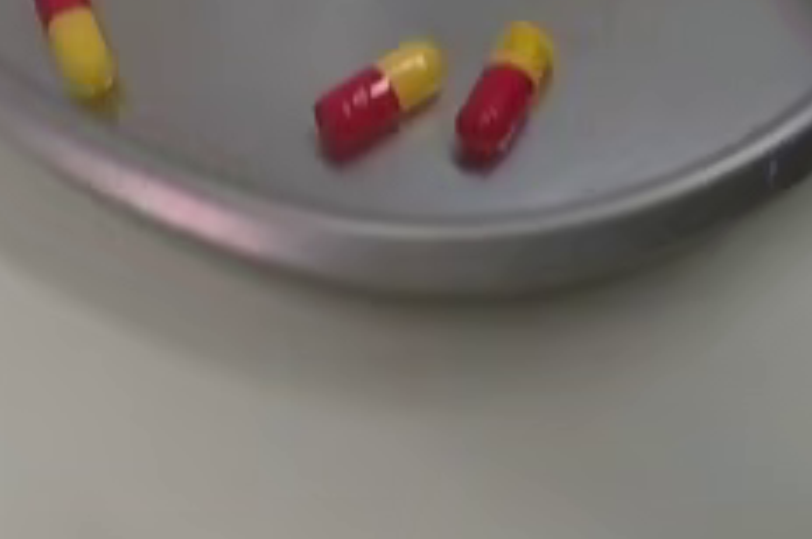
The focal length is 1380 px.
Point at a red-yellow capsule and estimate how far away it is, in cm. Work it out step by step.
Location: (519, 71)
Opposite edges: (469, 167), (538, 29)
Apparent size = sqrt((538 - 469)^2 + (167 - 29)^2) = 154 px
Physical size ≈ 2.1 cm
Depth = focal length * physical size / apparent size = 1380 * 2.1 / 154 = 18.8 cm
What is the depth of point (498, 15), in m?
0.196
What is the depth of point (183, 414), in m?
0.171
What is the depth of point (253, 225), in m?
0.160
